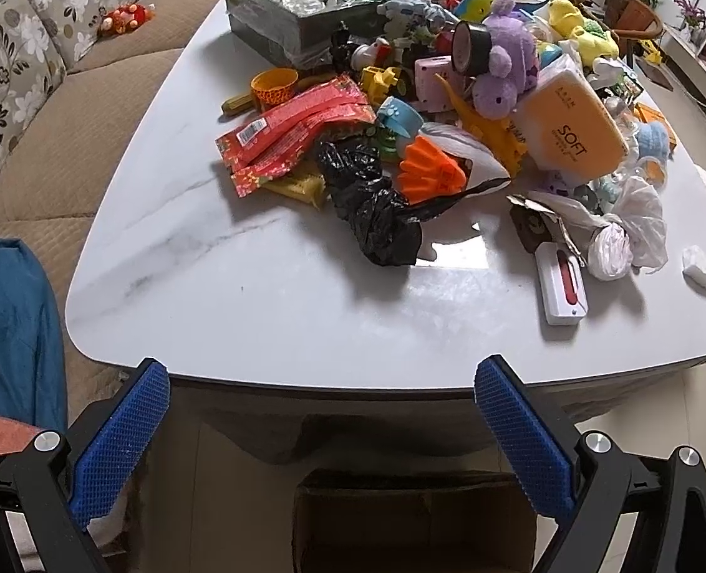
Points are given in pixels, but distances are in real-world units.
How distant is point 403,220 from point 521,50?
0.169 m

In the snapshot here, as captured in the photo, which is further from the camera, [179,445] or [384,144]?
[179,445]

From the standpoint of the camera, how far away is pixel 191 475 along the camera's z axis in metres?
0.813

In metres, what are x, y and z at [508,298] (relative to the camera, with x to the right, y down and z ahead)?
(0.123, 0.010, 0.285)

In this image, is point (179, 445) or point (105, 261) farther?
point (179, 445)

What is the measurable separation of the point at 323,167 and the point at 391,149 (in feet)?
0.193

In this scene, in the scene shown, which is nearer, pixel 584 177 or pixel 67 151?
pixel 584 177

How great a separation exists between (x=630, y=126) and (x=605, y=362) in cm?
27.3

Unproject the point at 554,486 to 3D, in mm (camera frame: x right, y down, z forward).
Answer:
(47, 47, 71)

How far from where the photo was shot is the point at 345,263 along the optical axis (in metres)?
0.295

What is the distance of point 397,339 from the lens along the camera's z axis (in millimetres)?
271

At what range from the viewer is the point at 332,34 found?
1.091ft

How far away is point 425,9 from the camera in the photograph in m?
0.281

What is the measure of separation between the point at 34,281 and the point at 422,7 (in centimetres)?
81.5

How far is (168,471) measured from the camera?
81.0 centimetres

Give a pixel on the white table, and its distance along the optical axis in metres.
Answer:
[259,289], 0.283 metres

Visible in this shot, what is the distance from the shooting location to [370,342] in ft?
0.883

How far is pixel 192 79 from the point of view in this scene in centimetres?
40.7
